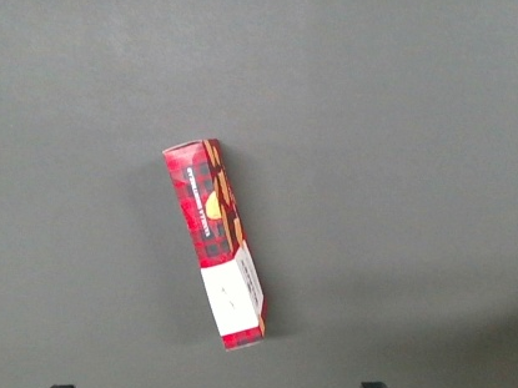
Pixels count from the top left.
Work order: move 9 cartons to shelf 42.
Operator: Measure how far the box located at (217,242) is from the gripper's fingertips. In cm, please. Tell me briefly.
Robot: Close to 32.4 cm.
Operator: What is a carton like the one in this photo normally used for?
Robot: It is used to package and protect a product for storage or sale.
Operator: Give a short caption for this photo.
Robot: Red and white carton on a grey surface
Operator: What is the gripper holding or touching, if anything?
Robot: Nothing that can be seen
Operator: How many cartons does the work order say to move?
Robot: 9 cartons
